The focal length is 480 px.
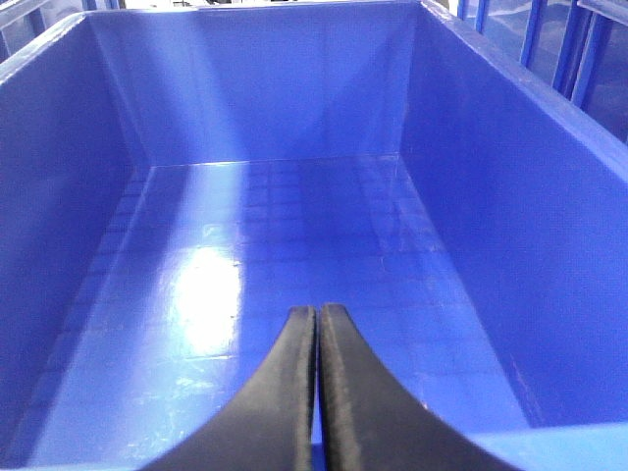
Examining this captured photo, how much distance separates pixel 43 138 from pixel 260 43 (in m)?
0.227

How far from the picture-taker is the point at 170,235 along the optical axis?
1.488ft

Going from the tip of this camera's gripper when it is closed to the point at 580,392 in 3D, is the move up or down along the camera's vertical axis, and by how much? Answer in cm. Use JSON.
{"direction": "down", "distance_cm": 5.4}

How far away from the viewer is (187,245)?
1.445ft

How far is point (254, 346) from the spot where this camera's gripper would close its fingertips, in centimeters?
23.4

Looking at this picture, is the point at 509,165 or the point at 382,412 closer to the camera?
the point at 382,412

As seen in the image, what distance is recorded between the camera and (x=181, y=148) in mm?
550

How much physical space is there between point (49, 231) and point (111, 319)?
0.080 meters

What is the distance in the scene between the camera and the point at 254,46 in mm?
489

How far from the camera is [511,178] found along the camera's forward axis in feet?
0.984

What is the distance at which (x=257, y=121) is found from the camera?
53.7 centimetres

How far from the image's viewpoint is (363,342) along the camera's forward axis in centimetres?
9.7

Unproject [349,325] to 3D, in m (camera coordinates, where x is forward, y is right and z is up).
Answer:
(0.104, 0.007, -0.022)

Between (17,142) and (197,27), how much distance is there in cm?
22.0

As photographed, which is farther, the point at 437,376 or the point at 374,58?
the point at 374,58

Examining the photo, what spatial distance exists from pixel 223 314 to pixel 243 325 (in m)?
0.021

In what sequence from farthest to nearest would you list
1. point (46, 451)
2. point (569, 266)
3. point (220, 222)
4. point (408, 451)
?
1. point (220, 222)
2. point (46, 451)
3. point (569, 266)
4. point (408, 451)

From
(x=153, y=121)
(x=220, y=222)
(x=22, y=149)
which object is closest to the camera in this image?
(x=22, y=149)

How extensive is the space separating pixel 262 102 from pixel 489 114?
26.8 cm

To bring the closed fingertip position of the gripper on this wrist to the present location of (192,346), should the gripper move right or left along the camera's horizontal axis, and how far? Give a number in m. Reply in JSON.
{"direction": "left", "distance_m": 0.087}

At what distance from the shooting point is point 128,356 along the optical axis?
33.9cm

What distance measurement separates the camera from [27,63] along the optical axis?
34.8 centimetres

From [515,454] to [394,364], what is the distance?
8.74 inches

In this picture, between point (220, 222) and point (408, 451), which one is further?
point (220, 222)

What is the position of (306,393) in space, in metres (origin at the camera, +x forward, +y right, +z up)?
(0.079, -0.001, -0.028)

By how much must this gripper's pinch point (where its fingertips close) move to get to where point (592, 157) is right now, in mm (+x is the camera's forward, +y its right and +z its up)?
(103, 126, 59)

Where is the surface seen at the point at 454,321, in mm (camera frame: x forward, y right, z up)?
(357, 102, -73)
